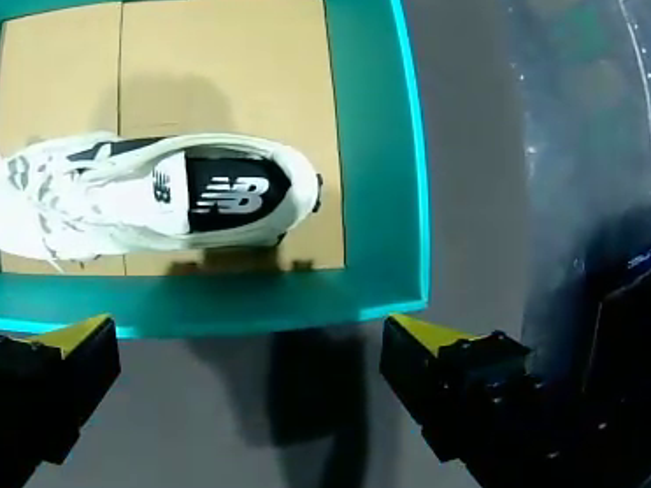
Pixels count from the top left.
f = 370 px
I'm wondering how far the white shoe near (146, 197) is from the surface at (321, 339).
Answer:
I get 23.1 centimeters.
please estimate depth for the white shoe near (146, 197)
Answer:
Somewhere near 21.8 centimeters.
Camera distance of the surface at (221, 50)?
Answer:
Looks like 30.9 centimeters.
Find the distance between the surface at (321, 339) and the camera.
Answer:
The camera is 37.4 centimeters from the surface at (321, 339).
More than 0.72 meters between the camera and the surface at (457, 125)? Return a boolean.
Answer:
False
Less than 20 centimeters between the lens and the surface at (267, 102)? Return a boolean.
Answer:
False
